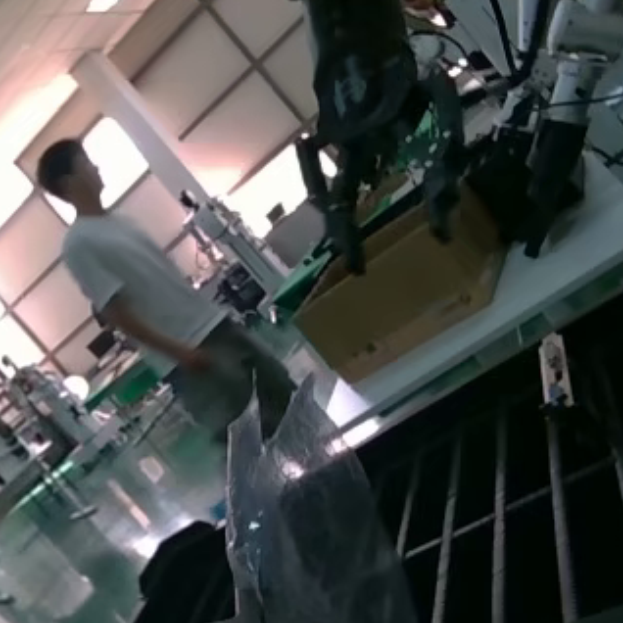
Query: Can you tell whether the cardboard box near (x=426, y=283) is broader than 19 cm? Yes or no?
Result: yes
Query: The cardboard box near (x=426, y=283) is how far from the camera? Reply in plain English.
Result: The range from the camera to the cardboard box near (x=426, y=283) is 1.221 m.
